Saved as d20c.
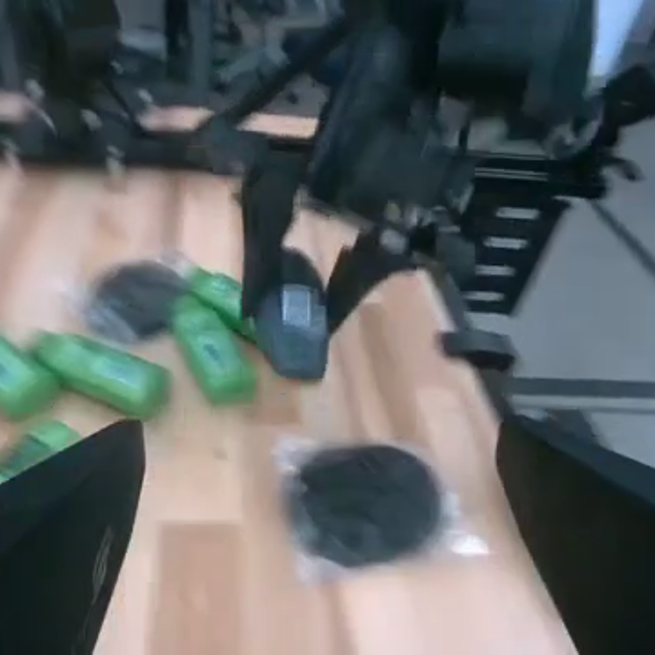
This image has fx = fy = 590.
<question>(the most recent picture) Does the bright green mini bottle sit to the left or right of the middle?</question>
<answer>left</answer>
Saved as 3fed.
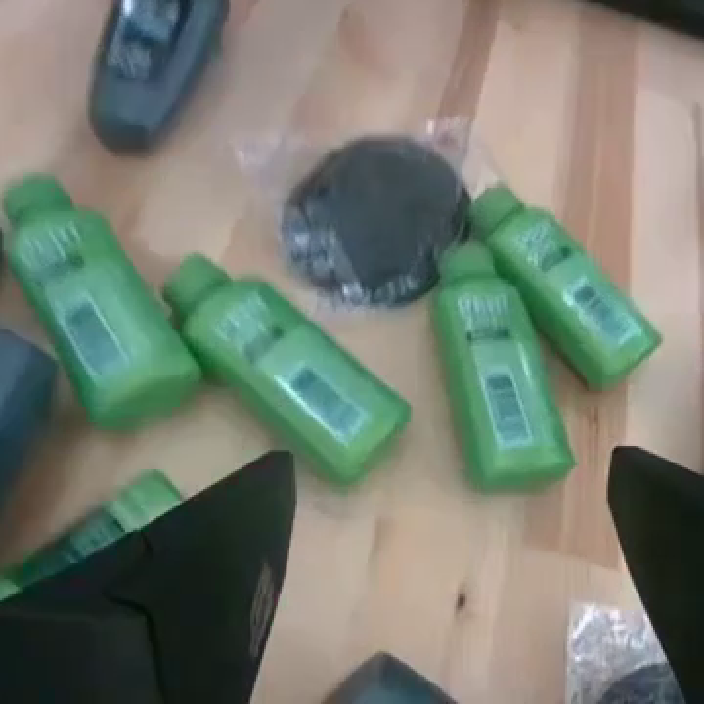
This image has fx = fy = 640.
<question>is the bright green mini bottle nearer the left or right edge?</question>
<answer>right</answer>
